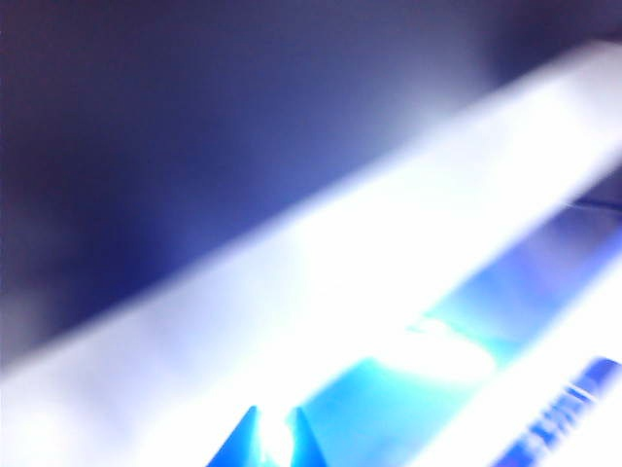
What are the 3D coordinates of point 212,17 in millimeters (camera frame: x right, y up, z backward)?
(-32, 65, -133)

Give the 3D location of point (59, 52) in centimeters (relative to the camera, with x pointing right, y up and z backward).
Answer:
(-6.8, 4.8, -11.7)

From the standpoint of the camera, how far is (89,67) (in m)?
0.12

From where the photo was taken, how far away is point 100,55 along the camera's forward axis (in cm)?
12.2

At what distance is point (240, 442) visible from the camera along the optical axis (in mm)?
82

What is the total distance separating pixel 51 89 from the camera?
117 mm

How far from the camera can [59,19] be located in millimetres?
117

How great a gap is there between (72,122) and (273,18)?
6.8cm

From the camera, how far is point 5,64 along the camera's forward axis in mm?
111

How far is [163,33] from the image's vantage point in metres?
0.13

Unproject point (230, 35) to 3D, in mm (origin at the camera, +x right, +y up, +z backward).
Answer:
(-27, 61, -136)

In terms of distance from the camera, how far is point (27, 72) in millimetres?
113

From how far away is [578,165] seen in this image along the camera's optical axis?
0.886 ft
